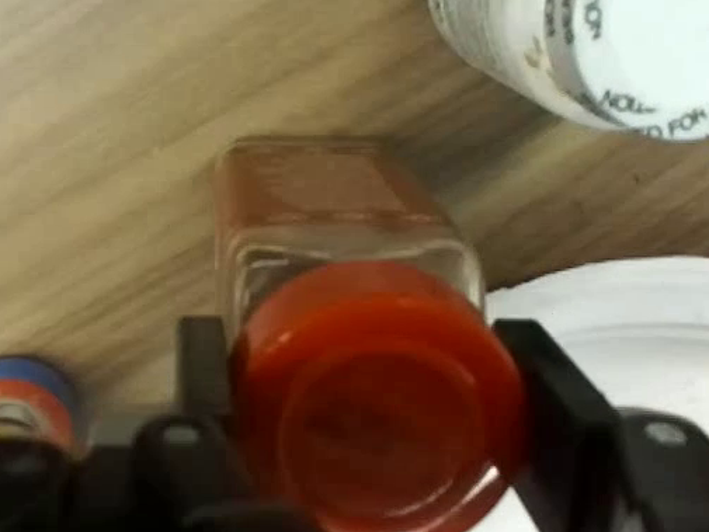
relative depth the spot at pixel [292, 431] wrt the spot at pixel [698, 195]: -120 millimetres
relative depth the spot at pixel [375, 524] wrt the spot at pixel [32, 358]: -101 millimetres
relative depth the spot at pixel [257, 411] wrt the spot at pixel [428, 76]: -98 millimetres
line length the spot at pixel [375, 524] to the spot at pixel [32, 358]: 132 millimetres
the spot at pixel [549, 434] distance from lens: 149 millimetres
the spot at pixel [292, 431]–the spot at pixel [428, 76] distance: 122 millimetres
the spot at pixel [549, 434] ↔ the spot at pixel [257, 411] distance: 40 millimetres
